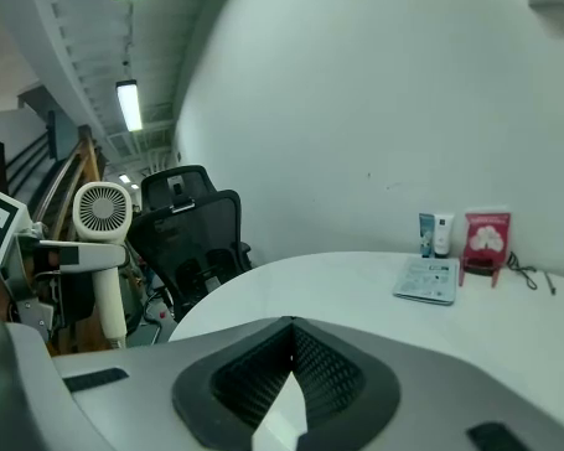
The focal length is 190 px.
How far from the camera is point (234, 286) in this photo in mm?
503

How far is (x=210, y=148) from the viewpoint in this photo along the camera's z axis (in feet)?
4.857

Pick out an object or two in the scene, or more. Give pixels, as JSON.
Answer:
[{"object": "dryer", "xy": [101, 212]}]

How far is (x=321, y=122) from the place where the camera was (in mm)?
551

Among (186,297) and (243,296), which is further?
(186,297)

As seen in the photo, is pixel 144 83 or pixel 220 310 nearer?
pixel 220 310

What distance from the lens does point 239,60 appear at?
793 millimetres

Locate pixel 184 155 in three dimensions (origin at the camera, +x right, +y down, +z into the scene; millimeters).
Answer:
(-1416, -1007, 2462)

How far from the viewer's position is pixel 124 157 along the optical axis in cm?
293.8

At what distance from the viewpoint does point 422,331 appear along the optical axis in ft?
0.723

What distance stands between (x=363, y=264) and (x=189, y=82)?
2.260 meters

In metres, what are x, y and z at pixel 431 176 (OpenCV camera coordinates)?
(0.340, -0.113, 0.347)

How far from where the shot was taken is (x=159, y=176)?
2.223 feet

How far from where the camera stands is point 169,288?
2.643ft

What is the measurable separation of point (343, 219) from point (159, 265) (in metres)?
0.786

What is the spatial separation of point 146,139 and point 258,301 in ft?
12.867

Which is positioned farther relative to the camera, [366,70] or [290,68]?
[290,68]

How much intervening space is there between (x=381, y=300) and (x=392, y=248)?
221 millimetres
